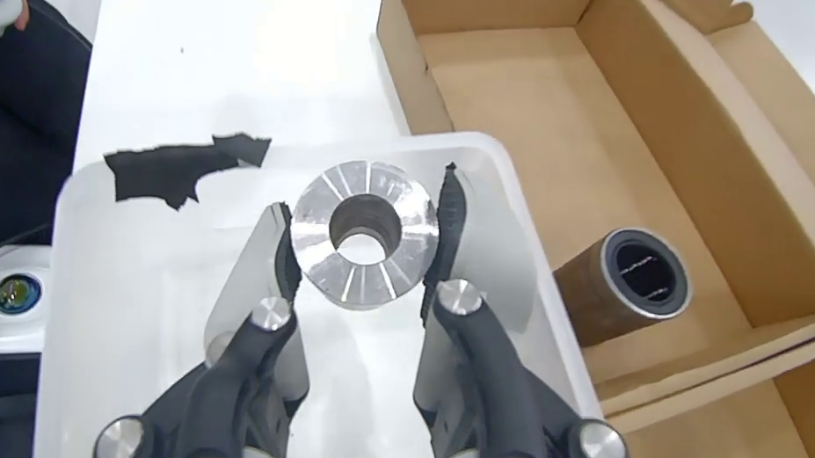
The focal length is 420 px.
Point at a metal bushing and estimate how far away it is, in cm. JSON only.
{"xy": [356, 198], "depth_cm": 11.7}
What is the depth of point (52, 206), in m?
0.52
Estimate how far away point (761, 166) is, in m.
0.26
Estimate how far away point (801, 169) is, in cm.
37.2
